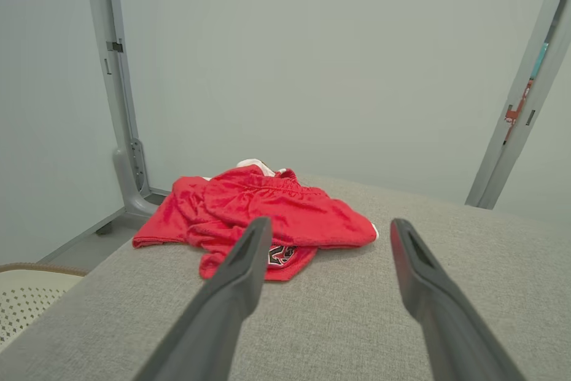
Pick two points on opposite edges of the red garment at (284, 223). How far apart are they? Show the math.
True span ~ 24.9 cm
Opposite edges: (150, 219), (372, 226)
Span in the image = sqrt((372 - 150)**2 + (226 - 219)**2) = 222 px
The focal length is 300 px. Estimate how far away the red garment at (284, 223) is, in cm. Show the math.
Depth = focal length * true span / span in the image = 300 * 24.9 / 222 = 33.6 cm
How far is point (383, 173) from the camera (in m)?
0.792
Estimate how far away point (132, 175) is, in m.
0.821
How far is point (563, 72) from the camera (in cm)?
61.3
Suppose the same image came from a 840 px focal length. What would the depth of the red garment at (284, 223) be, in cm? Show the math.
Depth = focal length * true span / span in the image = 840 * 24.9 / 222 = 94.2 cm
